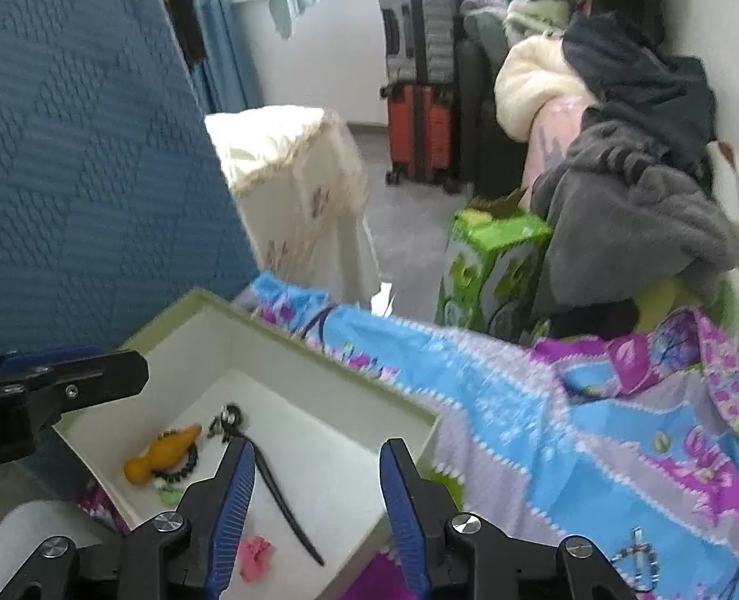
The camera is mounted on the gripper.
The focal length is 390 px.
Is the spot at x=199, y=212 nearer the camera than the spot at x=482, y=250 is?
Yes

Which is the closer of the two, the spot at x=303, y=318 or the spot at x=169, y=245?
The spot at x=169, y=245

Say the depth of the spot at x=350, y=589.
21.7 centimeters

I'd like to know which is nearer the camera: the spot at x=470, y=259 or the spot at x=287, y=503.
The spot at x=287, y=503

